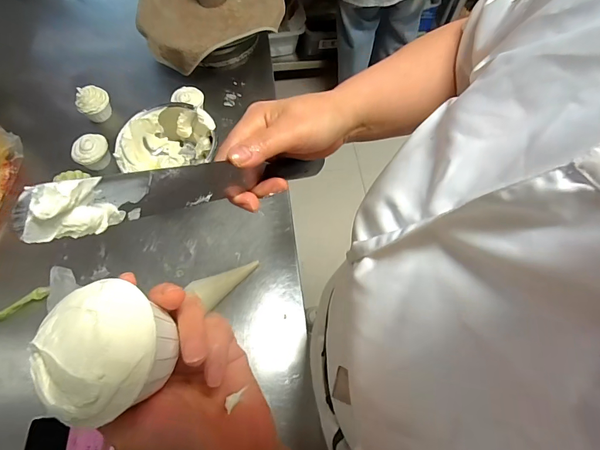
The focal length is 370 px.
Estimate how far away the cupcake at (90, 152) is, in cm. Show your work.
Edges: (70, 153), (109, 153)
Actual size ≈ 7.6 cm
Size in the image = 109 − 70 = 39 px
Distance = focal length × actual size / size in the image = 370 × 7.6 / 39 = 72.1 cm
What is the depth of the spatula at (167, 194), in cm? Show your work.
Edges: (12, 216), (314, 176)
Actual size ≈ 21.1 cm
Size in the image = √((314 − 12)² + (216 − 176)²) = 305 px
Distance = focal length × actual size / size in the image = 370 × 21.1 / 305 = 25.6 cm
